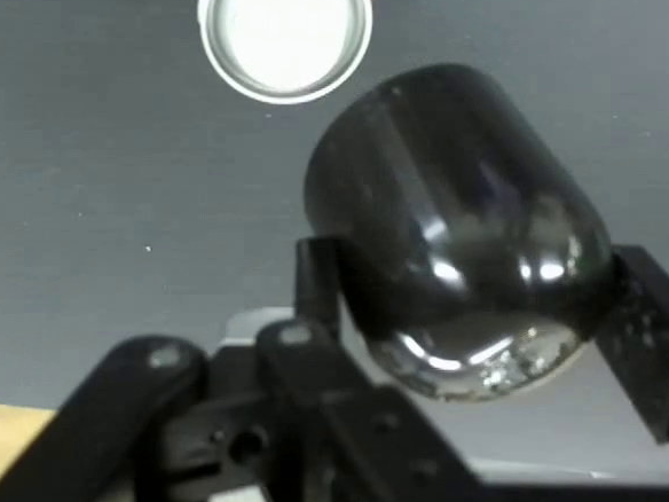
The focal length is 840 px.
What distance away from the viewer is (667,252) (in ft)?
1.640

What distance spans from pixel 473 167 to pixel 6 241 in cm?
35.9

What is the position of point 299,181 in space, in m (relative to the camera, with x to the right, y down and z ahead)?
(-0.019, -0.037, 0.447)

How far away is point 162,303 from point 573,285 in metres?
0.363

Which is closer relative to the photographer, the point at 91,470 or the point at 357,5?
the point at 91,470

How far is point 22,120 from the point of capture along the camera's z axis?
41.1 cm

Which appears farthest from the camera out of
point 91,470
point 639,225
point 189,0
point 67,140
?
point 639,225

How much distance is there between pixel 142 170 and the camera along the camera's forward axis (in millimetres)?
433

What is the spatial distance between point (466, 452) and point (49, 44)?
37.5 centimetres

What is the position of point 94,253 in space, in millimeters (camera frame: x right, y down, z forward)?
(-132, 1, 460)

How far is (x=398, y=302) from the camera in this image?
151 mm

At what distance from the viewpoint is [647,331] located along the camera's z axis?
14.4cm

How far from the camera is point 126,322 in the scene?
0.488 metres

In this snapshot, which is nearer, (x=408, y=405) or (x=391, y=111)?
(x=408, y=405)

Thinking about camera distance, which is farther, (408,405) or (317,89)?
(317,89)

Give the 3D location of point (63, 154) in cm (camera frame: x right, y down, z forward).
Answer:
(-13.8, -5.0, 42.4)

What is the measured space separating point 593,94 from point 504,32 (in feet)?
0.205

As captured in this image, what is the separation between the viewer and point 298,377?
0.113 metres

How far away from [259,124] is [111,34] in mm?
84

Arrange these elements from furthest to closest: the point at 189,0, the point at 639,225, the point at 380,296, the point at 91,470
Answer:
the point at 639,225 → the point at 189,0 → the point at 380,296 → the point at 91,470

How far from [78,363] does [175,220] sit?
0.383 feet

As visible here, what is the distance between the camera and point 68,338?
1.609 ft

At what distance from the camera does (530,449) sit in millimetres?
584
